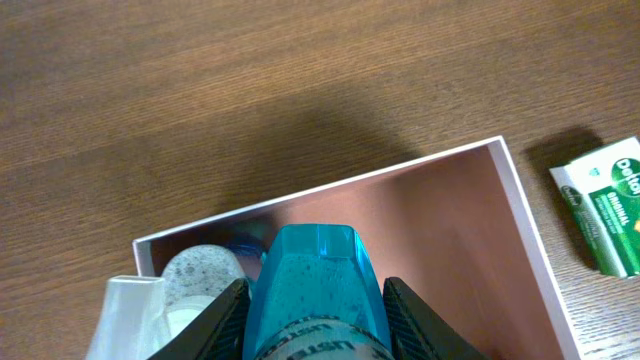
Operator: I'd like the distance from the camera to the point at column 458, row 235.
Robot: About 248 mm.
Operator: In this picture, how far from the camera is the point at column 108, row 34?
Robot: About 268 mm.
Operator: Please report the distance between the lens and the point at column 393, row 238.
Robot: About 250 mm.
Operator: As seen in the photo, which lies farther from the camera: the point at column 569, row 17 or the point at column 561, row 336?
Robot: The point at column 569, row 17.
